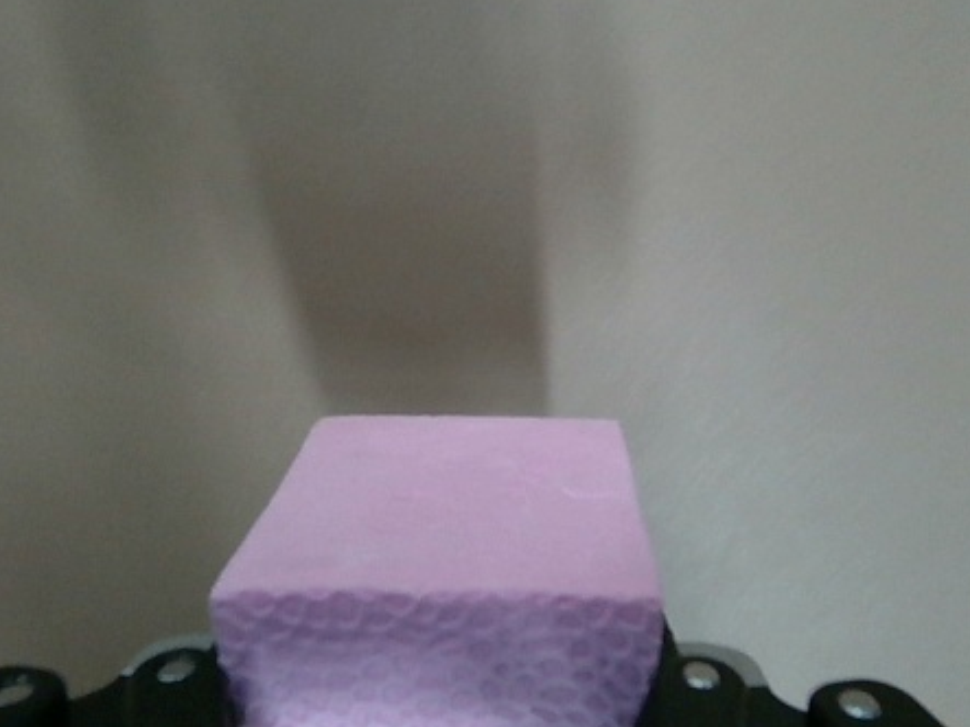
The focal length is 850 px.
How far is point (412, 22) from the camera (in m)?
0.217
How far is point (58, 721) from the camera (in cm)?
10.8
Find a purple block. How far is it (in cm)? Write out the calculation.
Position in the image: (436, 612)
Opposite edges: (213, 617), (662, 617)
Size in the image = 662 - 213 = 449 px
Physical size ≈ 6.1 cm
Distance from the camera = focal length * physical size / size in the image = 850 * 6.1 / 449 = 11.5 cm
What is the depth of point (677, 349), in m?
0.236
